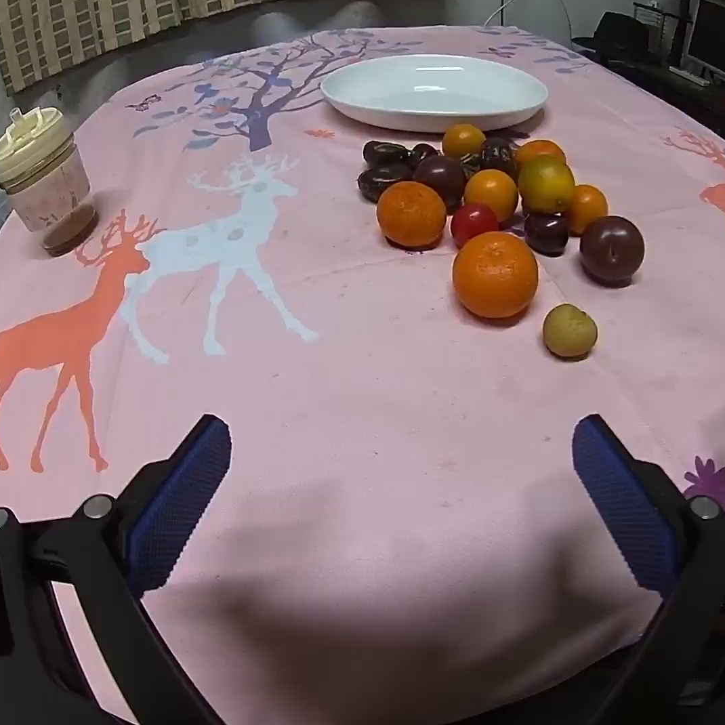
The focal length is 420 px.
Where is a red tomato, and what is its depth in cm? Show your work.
Location: (471, 219)
Endpoints: (450, 231), (493, 211)
Size in the image = √((493 − 450)² + (231 − 211)²) = 47 px
Physical size ≈ 2.9 cm
Depth = focal length × physical size / size in the image = 420 × 2.9 / 47 = 25.9 cm
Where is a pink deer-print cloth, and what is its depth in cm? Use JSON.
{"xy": [399, 556], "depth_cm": 13.3}
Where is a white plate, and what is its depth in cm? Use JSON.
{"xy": [418, 91], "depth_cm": 46.1}
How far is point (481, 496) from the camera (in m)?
0.15
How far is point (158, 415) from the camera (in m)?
0.18
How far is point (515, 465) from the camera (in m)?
0.16
